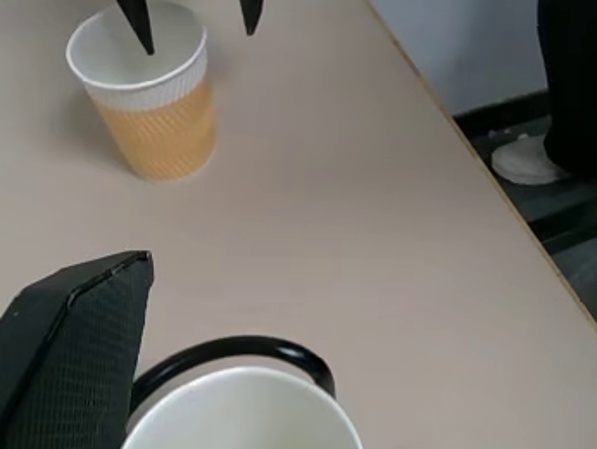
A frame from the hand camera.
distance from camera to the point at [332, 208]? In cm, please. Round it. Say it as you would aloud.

Thirty-eight centimetres.

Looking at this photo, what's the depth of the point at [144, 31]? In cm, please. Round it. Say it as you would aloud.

Thirty-six centimetres.

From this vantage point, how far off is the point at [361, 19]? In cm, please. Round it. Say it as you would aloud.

Forty-six centimetres.

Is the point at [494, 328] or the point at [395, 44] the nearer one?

The point at [494, 328].

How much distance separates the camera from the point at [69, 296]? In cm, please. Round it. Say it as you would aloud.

Eight centimetres.

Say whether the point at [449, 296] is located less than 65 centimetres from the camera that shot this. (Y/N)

Y.

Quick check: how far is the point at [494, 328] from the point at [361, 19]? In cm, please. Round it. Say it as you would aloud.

Twenty-four centimetres.

